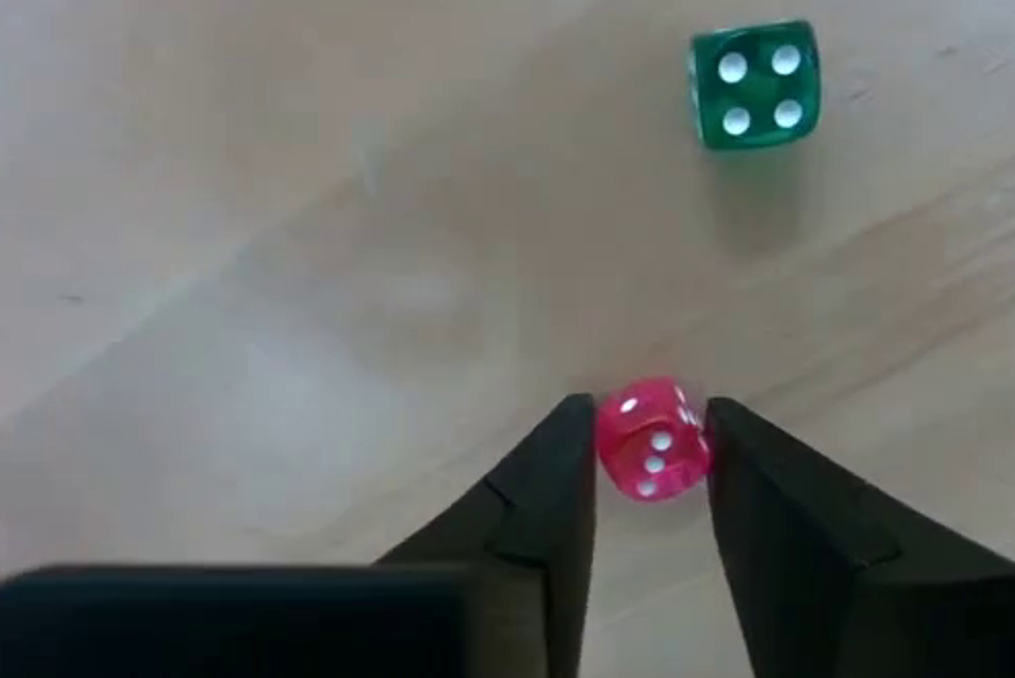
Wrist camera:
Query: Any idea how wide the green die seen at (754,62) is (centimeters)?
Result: 1.4 centimetres
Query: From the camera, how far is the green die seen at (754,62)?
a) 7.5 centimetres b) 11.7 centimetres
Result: a)
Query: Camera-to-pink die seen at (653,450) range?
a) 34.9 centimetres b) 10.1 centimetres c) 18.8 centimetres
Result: b)
